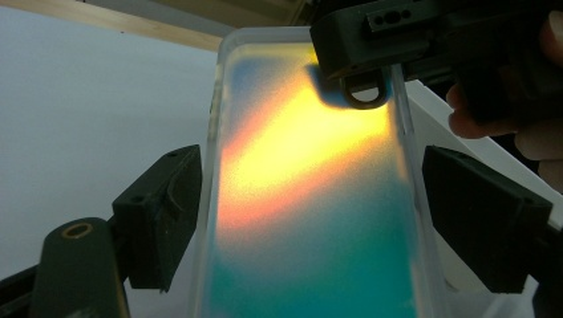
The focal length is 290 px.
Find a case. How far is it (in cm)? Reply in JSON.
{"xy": [315, 248], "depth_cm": 7.6}
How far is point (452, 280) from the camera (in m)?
0.233
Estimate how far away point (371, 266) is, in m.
0.073
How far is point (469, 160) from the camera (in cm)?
7.9
